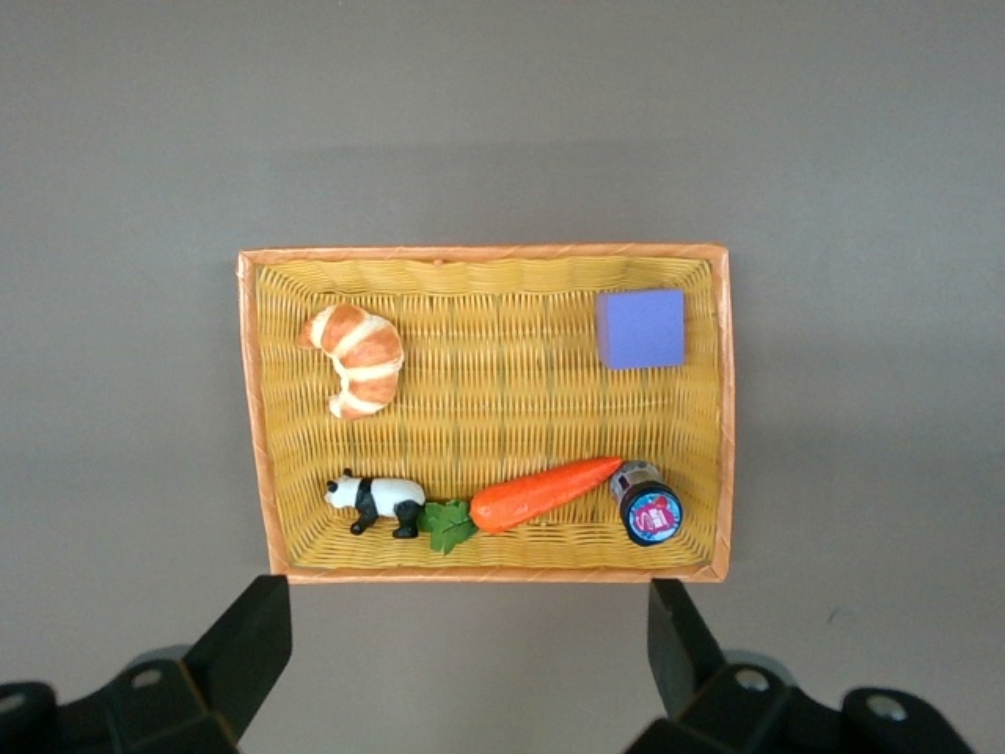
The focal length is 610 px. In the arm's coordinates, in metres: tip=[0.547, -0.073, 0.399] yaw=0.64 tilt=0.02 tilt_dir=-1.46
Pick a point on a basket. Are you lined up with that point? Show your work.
Basket: pixel (507, 393)
Spot straight below the gripper: (501, 404)
Offset right in the image ~ 0.006 m
Offset up in the image ~ 0.010 m
Image right, in the arm's axes = (cos(yaw), sin(yaw)) = (cos(0.64), sin(0.64)) = (0.802, 0.597)
Image up, in the arm's axes = (-sin(yaw), cos(yaw)) = (-0.597, 0.802)
Move = offset right * image right + offset up * image up = 0.006 * (0.802, 0.597) + 0.010 * (-0.597, 0.802) = (-0.001, 0.012) m
New position = tip + move = (0.547, -0.073) + (-0.001, 0.012) = (0.546, -0.061) m
Distance to move = sqrt((-0.001)**2 + 0.012**2) = 0.012 m
Lined up (within 0.02 m)? 0.012 < 0.02, so yes
